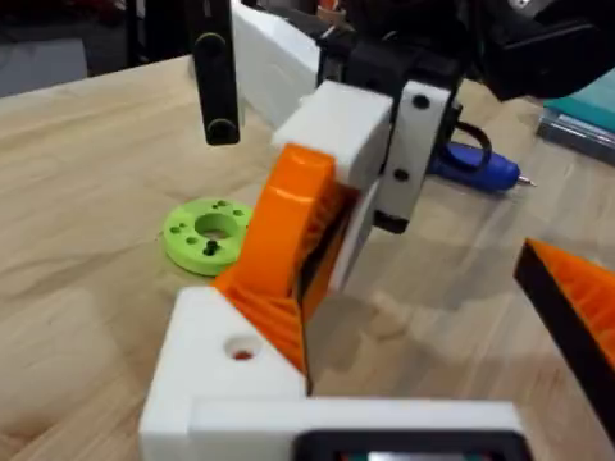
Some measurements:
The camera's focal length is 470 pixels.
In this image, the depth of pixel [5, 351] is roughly 301 mm.
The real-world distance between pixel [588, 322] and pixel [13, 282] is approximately 369 mm.
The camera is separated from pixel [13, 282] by 346 mm.
